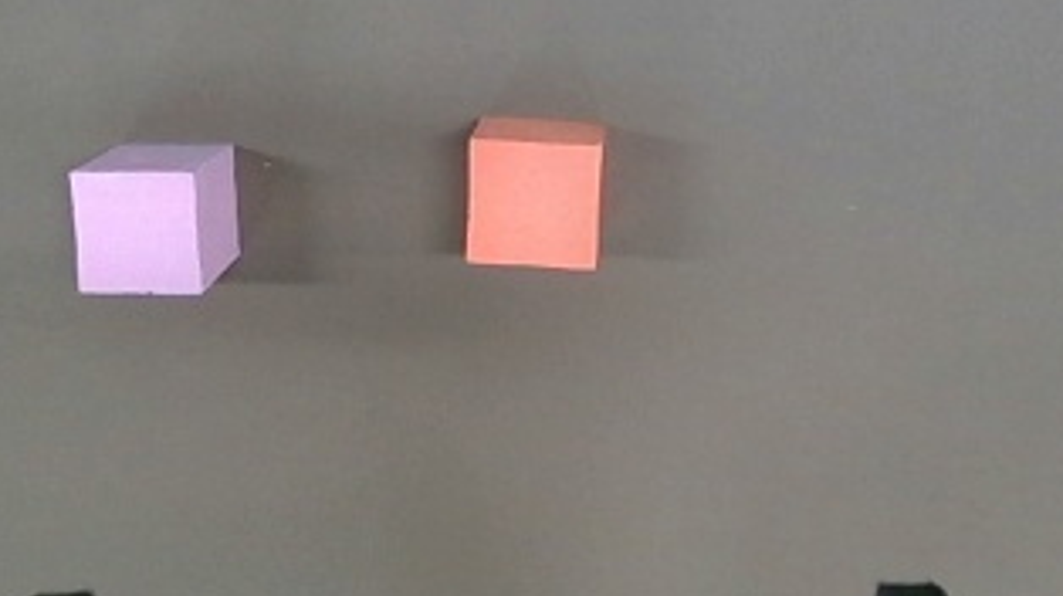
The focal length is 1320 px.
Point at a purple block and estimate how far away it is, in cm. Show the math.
Pixel: (150, 204)
Endpoints: (76, 220), (235, 220)
Span in the image = 235 − 76 = 159 px
Real span ≈ 7.5 cm
Depth = focal length × real span ÷ span in the image = 1320 × 7.5 ÷ 159 = 62.3 cm
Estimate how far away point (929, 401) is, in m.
0.68
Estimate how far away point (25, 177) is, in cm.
68.0
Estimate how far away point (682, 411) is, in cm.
69.1
